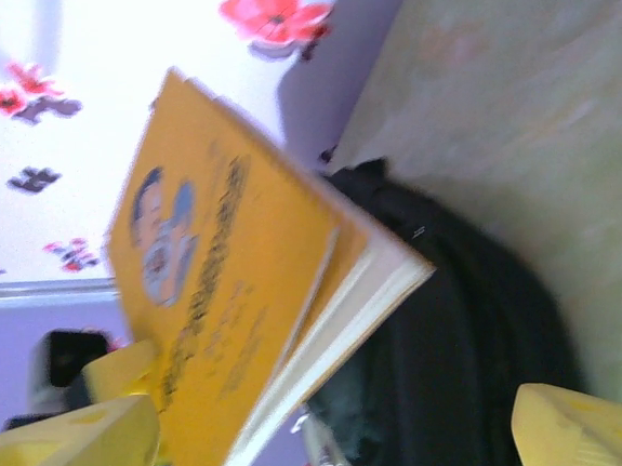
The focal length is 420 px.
If you stood beside the camera facing the same way as the lens, which side is the backpack near (415, 409) on, left or right?
Right
Should a centred tool travel towards or away from the right side of the frame to grab the backpack near (415, 409)?
Towards
